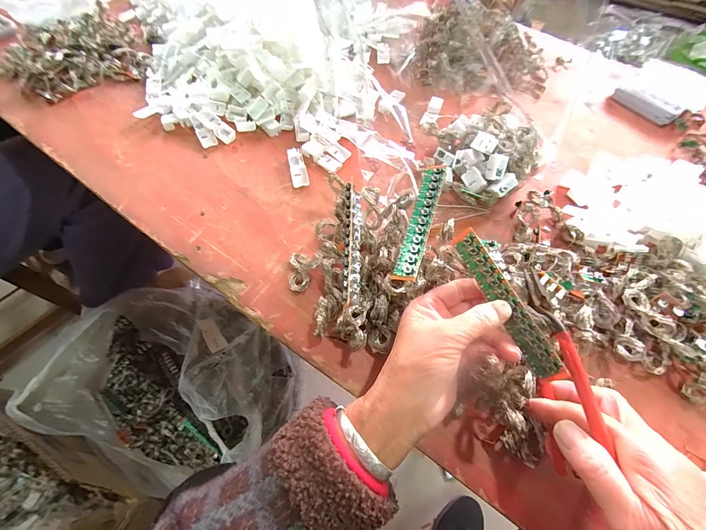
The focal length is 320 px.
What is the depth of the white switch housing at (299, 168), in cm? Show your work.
Opposite edges: (293, 147), (302, 187)
Real size ≈ 5.0 cm
Size in pixels = √((302 − 293)² + (187 − 147)²) = 41 px
Distance from the camera = focal length × real size / size in pixels = 320 × 5.0 / 41 = 39.0 cm
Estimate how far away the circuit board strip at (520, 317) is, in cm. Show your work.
Opposite edges: (464, 234), (554, 376)
Real size ≈ 13.0 cm
Size in pixels = √((554 − 464)² + (376 − 234)²) = 168 px
Distance from the camera = focal length × real size / size in pixels = 320 × 13.0 / 168 = 24.8 cm
